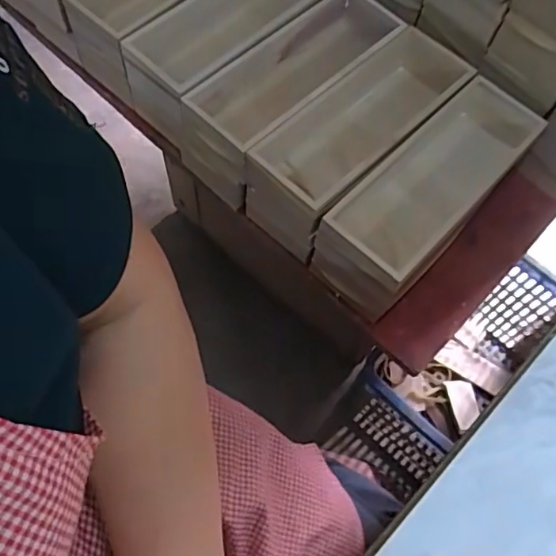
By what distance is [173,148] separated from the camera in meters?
0.750

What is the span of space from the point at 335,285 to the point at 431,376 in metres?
0.530

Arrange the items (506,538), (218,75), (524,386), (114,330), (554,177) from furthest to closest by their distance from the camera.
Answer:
(554,177), (218,75), (524,386), (506,538), (114,330)

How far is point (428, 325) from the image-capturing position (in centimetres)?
66.2

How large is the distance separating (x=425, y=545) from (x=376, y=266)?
27.3 centimetres

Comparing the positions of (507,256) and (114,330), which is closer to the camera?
(114,330)

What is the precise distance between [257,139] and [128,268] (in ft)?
1.266

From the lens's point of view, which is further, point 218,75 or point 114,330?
point 218,75

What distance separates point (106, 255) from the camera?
0.875 feet

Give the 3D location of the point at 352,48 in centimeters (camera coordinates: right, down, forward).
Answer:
(9.9, -30.2, 74.2)

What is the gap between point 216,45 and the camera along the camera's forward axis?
2.499 feet

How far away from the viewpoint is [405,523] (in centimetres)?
35.3

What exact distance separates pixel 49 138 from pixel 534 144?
653 mm

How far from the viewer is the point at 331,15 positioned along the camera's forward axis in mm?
732

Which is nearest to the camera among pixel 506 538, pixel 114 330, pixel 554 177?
pixel 114 330

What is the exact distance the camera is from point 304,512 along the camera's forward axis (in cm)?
44.9

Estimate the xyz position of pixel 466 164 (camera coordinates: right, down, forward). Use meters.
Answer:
(0.221, -0.133, 0.659)

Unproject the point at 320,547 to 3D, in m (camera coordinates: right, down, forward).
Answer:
(0.035, 0.220, 0.459)

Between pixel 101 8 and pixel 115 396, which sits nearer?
pixel 115 396

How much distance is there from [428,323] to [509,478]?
30.6 centimetres

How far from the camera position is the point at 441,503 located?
0.359m

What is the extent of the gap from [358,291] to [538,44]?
345 millimetres

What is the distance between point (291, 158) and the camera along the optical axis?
67.3cm
